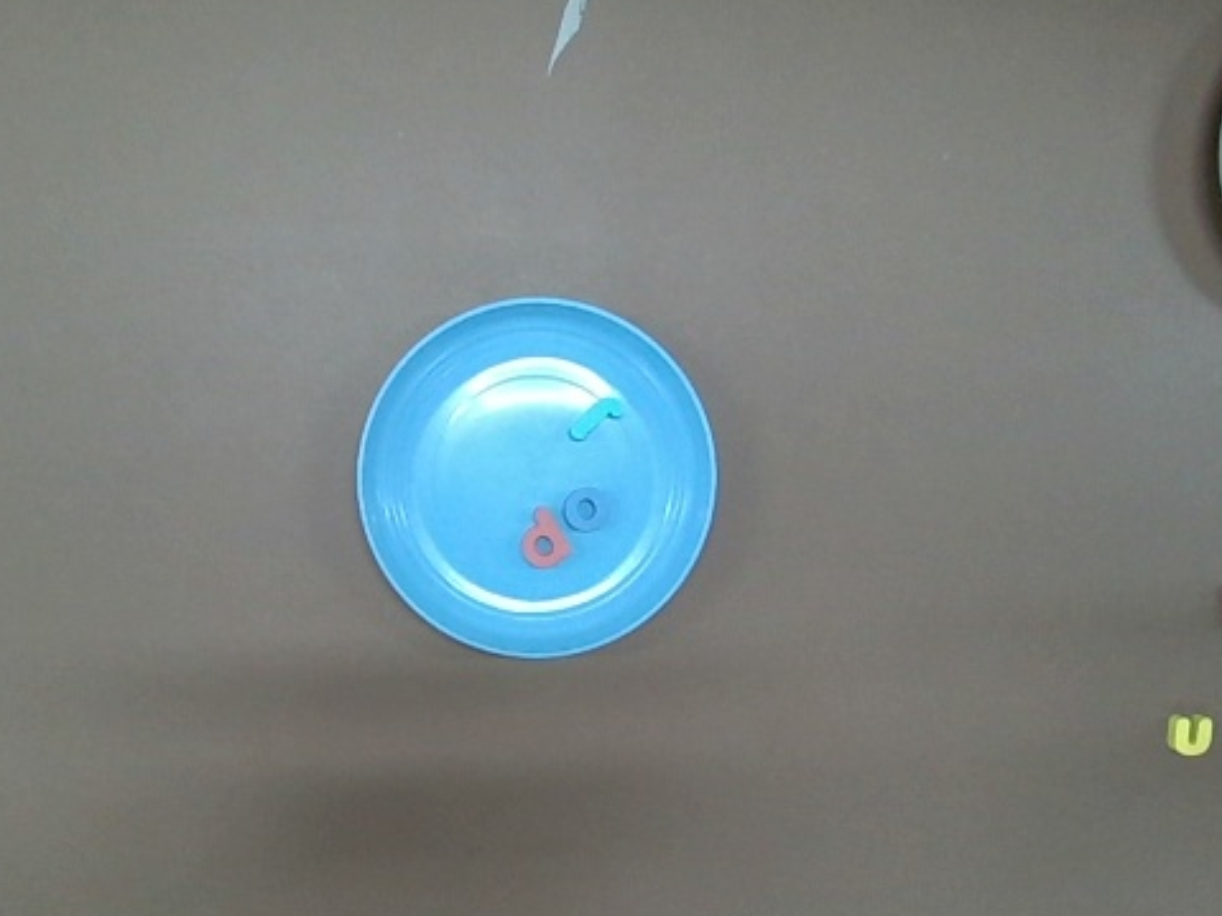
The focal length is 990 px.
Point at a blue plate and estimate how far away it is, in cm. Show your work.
Position in the image: (447, 486)
Edges: (537, 299), (537, 659)
Size in pixels = 659 - 299 = 360 px
Actual size ≈ 19.8 cm
Distance = focal length * actual size / size in pixels = 990 * 19.8 / 360 = 54.5 cm
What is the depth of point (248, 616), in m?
0.57
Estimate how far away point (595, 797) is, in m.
0.59
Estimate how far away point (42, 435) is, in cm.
55.2
